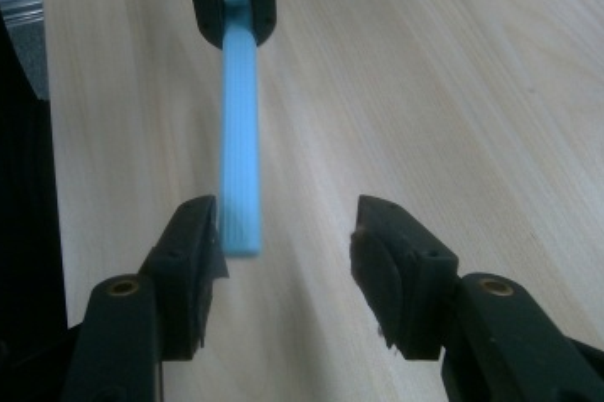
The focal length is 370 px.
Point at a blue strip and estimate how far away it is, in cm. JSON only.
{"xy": [238, 228], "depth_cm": 9.6}
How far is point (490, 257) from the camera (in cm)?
14.8
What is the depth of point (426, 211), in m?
0.156
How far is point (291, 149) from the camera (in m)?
0.167
